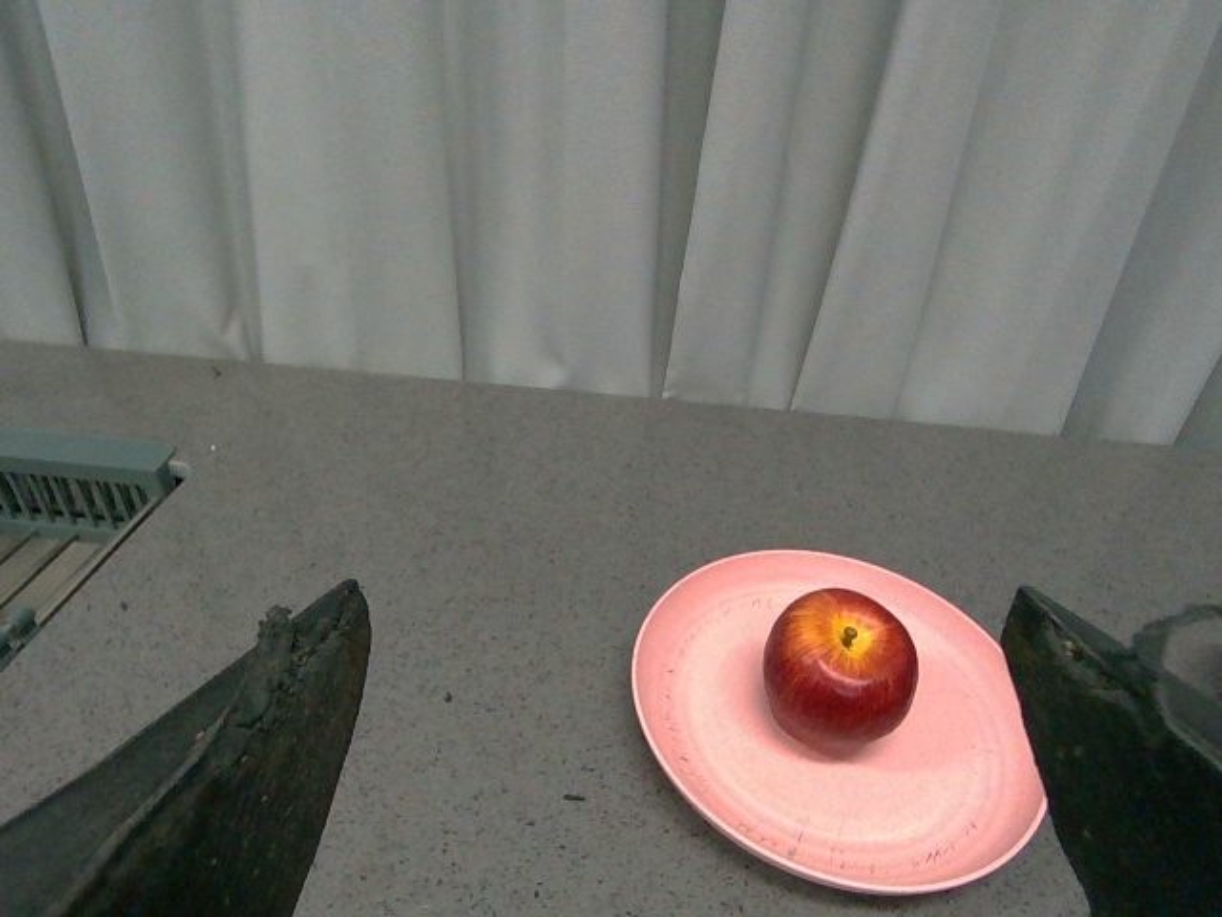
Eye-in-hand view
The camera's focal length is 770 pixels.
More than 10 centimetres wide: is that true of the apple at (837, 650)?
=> no
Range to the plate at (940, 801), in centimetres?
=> approximately 39.3 centimetres
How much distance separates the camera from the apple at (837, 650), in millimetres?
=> approximately 389 millimetres
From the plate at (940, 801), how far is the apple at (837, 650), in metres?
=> approximately 0.097 metres
